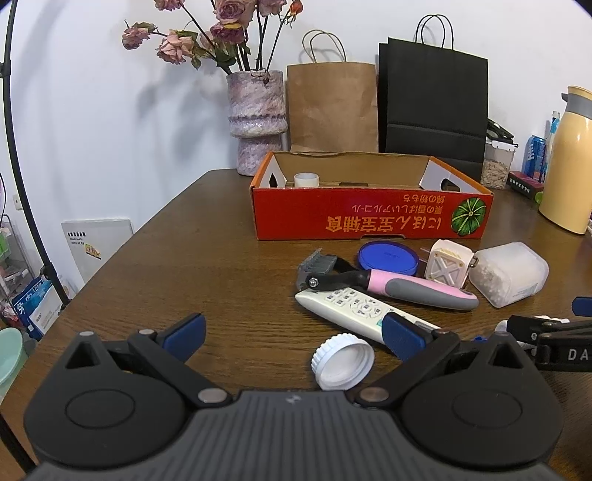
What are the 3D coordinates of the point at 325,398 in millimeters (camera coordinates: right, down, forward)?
(7, 36, 58)

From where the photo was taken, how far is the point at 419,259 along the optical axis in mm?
274

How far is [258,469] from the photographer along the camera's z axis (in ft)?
0.120

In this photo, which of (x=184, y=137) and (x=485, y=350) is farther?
(x=184, y=137)

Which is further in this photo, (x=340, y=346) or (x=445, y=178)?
(x=445, y=178)

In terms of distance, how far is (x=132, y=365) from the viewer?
0.079 metres

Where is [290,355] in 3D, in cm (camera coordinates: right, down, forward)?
(-0.3, 8.2, 19.7)

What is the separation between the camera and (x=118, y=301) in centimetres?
24.6

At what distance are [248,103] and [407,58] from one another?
14.01 inches

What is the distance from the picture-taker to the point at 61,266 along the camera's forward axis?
3.232 ft

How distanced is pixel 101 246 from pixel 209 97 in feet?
2.307

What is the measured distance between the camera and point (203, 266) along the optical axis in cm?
30.2

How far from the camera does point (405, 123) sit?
1.689 feet

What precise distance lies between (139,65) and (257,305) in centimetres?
77.0

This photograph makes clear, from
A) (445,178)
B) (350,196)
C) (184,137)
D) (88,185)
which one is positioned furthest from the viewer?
(88,185)

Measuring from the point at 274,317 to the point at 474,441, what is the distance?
0.673 feet

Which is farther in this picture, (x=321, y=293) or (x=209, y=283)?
(x=209, y=283)

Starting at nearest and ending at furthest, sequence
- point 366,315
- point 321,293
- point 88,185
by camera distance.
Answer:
point 366,315, point 321,293, point 88,185

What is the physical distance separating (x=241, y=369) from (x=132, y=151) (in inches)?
31.04

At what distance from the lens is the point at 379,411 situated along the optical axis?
0.052m

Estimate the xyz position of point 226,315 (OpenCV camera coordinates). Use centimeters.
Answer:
(-6.0, 6.0, 23.6)

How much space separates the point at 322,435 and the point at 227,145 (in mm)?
732

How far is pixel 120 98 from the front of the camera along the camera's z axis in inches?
24.26
